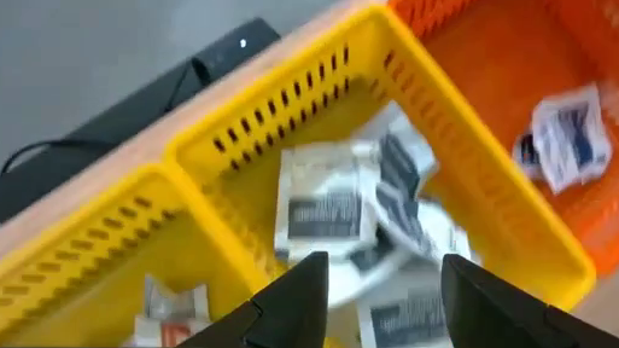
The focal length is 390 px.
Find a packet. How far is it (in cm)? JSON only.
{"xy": [571, 140], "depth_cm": 21.5}
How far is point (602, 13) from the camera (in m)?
0.201
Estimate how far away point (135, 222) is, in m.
0.169
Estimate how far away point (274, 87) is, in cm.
16.1
